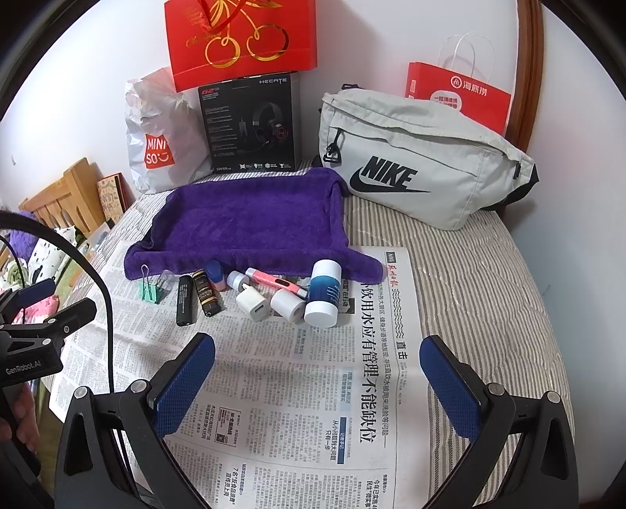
Operator: Need depth of the white roll at <287, 305> from the camera. [inches]
Robot: 10.1
Operator: Is the blue-and-white bottle at <324, 294> or is pixel <479, 186> the farther one from the camera?
Robot: pixel <479, 186>
Operator: I'm trying to figure out if pixel <382, 412> or the white charger at <253, 303> is closer to the camera. Which?
Robot: pixel <382, 412>
Operator: Which one is less deep in the scene, pixel <437, 235> or pixel <471, 349>?
Robot: pixel <471, 349>
Operator: Pixel <508, 348> is less than 3.9 inches from camera, true? Reply YES or NO.
Robot: NO
Operator: What's the distance to pixel <456, 423> from the camera position? [inches]
Robot: 2.5
Operator: I need the actual distance from pixel <508, 348> to the blue-and-white bottle at <324, 294>, not the on-screen one. [inches]
Robot: 10.1
Operator: From where this photo was taken, how far away is pixel <399, 180>? [inches]
Robot: 14.3
